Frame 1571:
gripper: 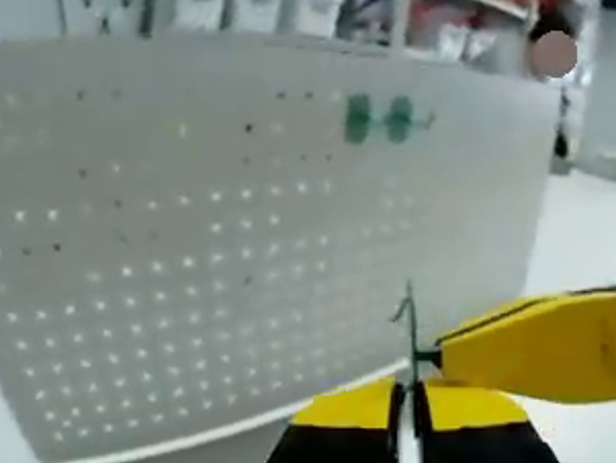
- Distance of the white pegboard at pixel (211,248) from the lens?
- ~349mm
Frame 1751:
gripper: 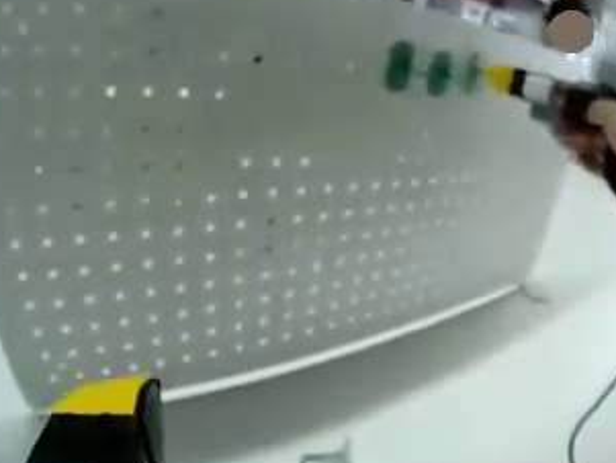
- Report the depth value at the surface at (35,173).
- ~250mm
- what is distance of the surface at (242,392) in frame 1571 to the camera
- ~418mm
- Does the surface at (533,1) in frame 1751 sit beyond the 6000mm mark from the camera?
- nope
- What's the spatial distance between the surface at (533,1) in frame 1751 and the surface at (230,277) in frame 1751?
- ~3955mm
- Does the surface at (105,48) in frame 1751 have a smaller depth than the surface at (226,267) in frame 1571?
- yep
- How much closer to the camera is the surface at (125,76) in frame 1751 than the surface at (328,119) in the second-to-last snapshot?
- 107mm
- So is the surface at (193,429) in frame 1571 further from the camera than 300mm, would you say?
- yep
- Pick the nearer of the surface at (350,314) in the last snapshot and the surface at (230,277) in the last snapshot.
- the surface at (230,277) in the last snapshot
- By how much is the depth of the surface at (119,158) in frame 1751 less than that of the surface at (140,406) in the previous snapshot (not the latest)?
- 85mm
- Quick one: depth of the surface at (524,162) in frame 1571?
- ~538mm
